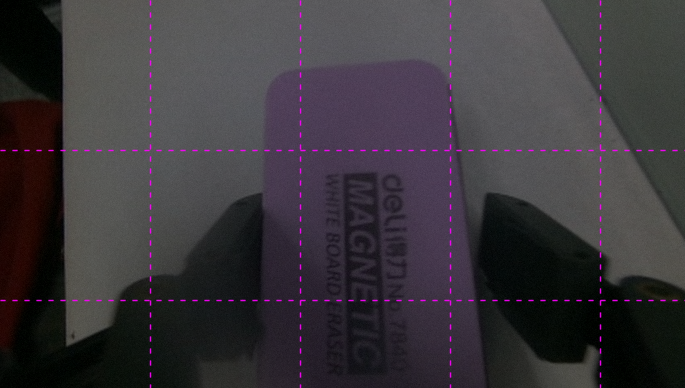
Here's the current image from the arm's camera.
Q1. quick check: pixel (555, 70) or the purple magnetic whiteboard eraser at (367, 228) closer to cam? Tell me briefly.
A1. The purple magnetic whiteboard eraser at (367, 228).

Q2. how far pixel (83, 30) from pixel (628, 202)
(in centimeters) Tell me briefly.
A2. Close to 21.7 centimetres.

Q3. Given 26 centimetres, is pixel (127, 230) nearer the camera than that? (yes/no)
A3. Yes

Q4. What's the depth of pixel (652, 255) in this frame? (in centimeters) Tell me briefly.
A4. 10.4 centimetres, roughly.

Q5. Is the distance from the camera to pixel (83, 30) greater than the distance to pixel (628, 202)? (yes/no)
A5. Yes

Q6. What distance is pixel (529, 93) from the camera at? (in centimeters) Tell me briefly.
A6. Around 12.3 centimetres.

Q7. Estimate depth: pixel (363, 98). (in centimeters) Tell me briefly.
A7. 8.5 centimetres or so.

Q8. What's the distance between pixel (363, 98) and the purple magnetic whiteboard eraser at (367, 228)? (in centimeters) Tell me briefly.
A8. Looks like 3.1 centimetres.

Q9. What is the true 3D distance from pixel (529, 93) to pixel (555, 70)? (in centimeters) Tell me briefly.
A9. Roughly 1.3 centimetres.

